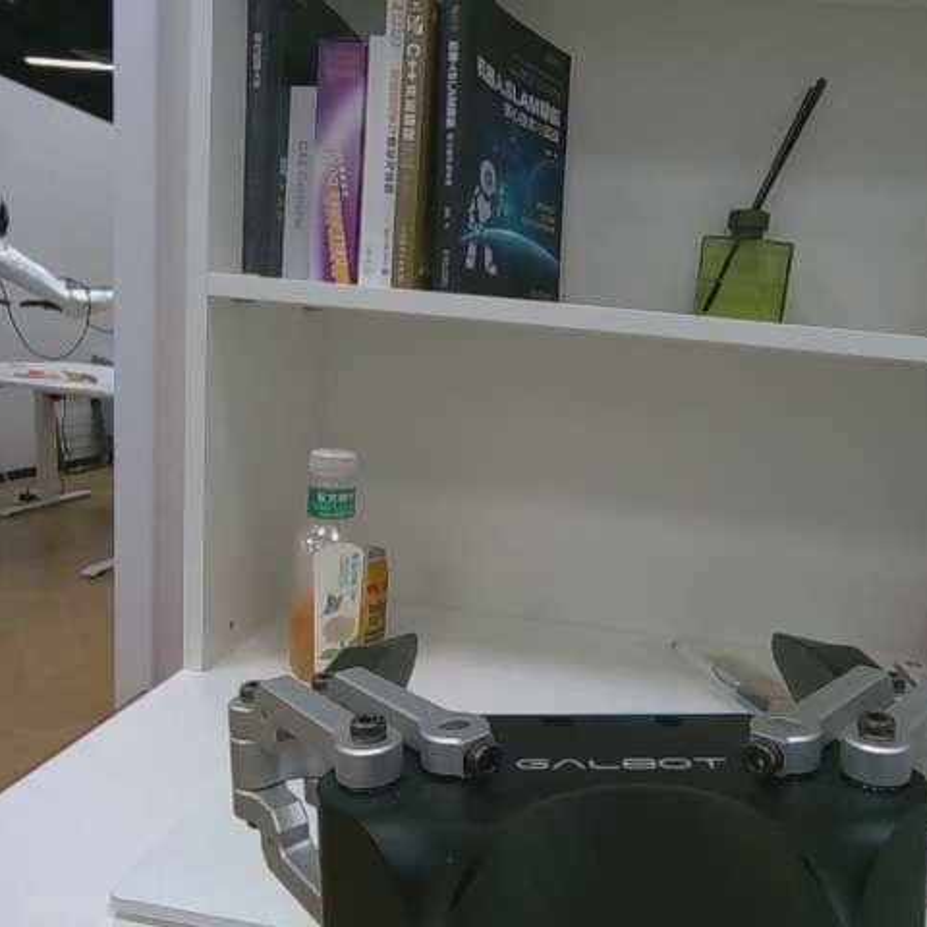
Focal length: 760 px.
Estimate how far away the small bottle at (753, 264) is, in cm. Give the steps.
True span: about 8.4 cm
Edge pixels: (700, 258), (788, 269)
Span in the image = sqrt((788 - 700)^2 + (269 - 258)^2) = 89 px
Depth = focal length * true span / span in the image = 760 * 8.4 / 89 = 71.7 cm
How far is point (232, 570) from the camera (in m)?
0.674
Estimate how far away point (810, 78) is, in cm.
72.8
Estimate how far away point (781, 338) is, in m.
0.419
